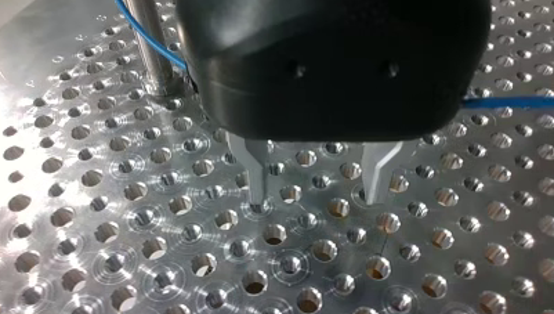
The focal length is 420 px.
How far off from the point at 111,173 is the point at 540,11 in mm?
261

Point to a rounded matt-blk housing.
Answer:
(332, 60)

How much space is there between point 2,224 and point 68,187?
0.088 feet

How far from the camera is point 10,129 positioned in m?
0.196

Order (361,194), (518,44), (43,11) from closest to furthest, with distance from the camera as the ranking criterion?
(361,194) → (518,44) → (43,11)

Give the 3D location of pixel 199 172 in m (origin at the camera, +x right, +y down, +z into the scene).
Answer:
(-0.034, 0.007, 0.183)

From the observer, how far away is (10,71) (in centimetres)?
22.1

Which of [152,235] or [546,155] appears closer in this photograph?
[152,235]

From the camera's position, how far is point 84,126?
0.644 ft

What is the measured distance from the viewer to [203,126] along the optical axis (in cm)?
19.6

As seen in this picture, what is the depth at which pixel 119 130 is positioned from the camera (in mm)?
195

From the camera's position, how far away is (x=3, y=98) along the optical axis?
0.682 ft

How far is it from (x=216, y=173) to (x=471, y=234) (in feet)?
0.345

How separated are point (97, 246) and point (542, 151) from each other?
191mm

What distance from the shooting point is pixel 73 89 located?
0.697 ft

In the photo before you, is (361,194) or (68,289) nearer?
(68,289)

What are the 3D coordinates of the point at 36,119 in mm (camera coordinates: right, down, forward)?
(-112, -17, 199)

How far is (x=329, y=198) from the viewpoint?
0.170m
